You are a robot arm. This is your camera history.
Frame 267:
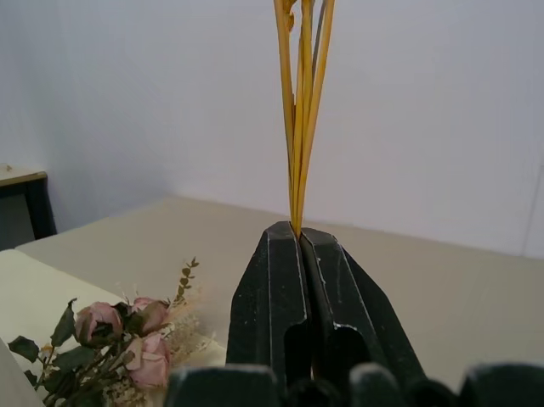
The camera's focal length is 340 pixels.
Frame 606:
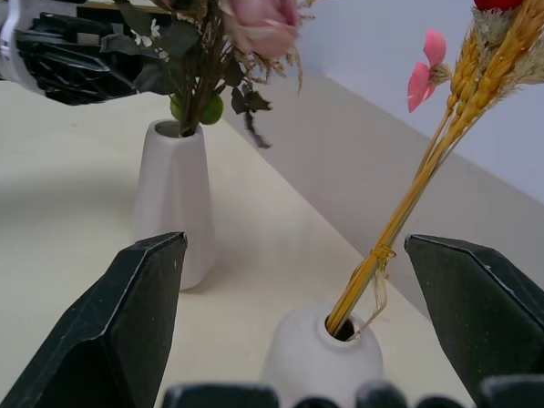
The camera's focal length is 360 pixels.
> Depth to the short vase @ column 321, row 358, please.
approximately 0.218 meters
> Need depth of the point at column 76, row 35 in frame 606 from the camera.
approximately 0.229 meters
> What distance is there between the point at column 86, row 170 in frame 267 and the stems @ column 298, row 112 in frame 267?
approximately 1.140 meters
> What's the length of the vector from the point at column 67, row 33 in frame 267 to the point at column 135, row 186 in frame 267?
approximately 0.473 meters
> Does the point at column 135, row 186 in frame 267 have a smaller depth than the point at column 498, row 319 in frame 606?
no
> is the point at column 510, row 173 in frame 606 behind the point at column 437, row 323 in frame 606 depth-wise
yes
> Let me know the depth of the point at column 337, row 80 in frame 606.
approximately 0.882 meters
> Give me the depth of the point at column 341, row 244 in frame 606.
approximately 0.452 meters
